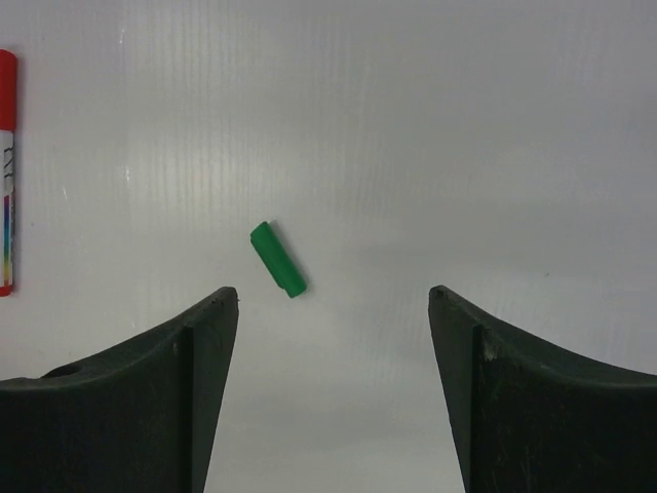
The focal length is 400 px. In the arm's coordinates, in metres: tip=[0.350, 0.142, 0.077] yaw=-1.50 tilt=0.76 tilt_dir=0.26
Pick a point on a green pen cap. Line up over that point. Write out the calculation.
Green pen cap: at (277, 261)
Spot straight below the gripper: (355, 263)
Gap right in the image ≈ -0.040 m
Gap up in the image ≈ 0.002 m
Image right, in the arm's axes = (cos(yaw), sin(yaw)) = (cos(-1.50), sin(-1.50)) = (0.071, -0.997)
Image up, in the arm's axes = (-sin(yaw), cos(yaw)) = (0.997, 0.071)
Move = gap right · image right + gap up · image up = -0.040 · (0.071, -0.997) + 0.002 · (0.997, 0.071) = (-0.001, 0.040) m
Target = tip + move = (0.350, 0.142) + (-0.001, 0.040) = (0.349, 0.182) m
Length of the move = √((-0.001)² + 0.040²) = 0.040 m
Lined up before moving (within 0.02 m)? 0.040 ≥ 0.02, so no
